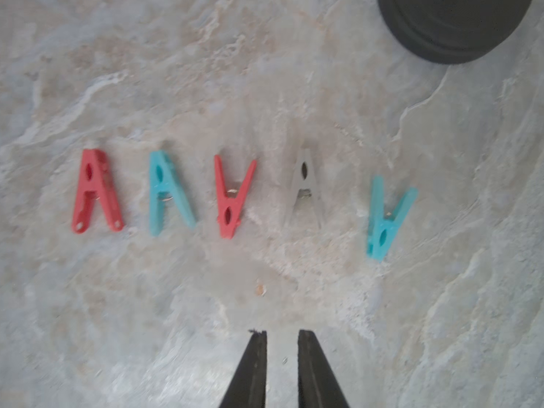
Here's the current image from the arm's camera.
(1) Of the teal clothespin near (384, 227) and the red clothespin near (96, 186), which is farther away from the fingertips on the gripper?
Solution: The red clothespin
(2) Is the grey clothespin near (303, 174) at most 0.01m off-axis relative to the gripper? (yes/no)
Solution: No
